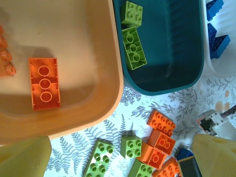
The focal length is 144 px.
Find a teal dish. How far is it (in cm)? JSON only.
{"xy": [173, 44], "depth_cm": 29.0}
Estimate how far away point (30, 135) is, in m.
0.145
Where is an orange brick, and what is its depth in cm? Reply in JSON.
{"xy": [44, 83], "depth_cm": 17.7}
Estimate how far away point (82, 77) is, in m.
0.217
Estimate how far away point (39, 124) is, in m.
0.172
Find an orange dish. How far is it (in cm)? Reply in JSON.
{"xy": [81, 30], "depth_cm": 21.3}
